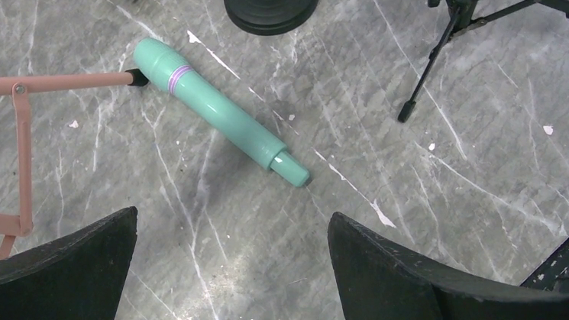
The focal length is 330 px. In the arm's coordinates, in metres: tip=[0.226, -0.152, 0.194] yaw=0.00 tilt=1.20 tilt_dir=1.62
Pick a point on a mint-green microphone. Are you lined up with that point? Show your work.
Mint-green microphone: pixel (163, 66)
Where the gripper would land if it went straight down: (266, 253)
Offset right in the image ~ -0.103 m
Offset up in the image ~ 0.192 m
Image right, in the arm's axes = (cos(yaw), sin(yaw)) = (cos(0.00), sin(0.00)) = (1.000, 0.000)
Image up, in the arm's axes = (-sin(yaw), cos(yaw)) = (0.000, 1.000)
Move = offset right * image right + offset up * image up = -0.103 * (1.000, 0.000) + 0.192 * (0.000, 1.000) = (-0.103, 0.192) m
Goal = tip + move = (0.226, -0.152) + (-0.103, 0.192) = (0.123, 0.040) m
Distance to move = sqrt((-0.103)**2 + 0.192**2) = 0.218 m
Lined up (within 0.02 m)? 0.218 >= 0.02, so no
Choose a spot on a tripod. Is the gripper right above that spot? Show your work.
Tripod: pixel (460, 27)
Where the gripper would land if it went straight down: (266, 253)
Offset right in the image ~ 0.196 m
Offset up in the image ~ 0.209 m
Image right, in the arm's axes = (cos(yaw), sin(yaw)) = (cos(0.00), sin(0.00)) = (1.000, 0.000)
Image up, in the arm's axes = (-sin(yaw), cos(yaw)) = (0.000, 1.000)
Move = offset right * image right + offset up * image up = 0.196 * (1.000, 0.000) + 0.209 * (0.000, 1.000) = (0.196, 0.209) m
Goal = tip + move = (0.226, -0.152) + (0.196, 0.209) = (0.422, 0.057) m
Distance to move = sqrt(0.196**2 + 0.209**2) = 0.287 m
Lined up (within 0.02 m)? 0.287 >= 0.02, so no
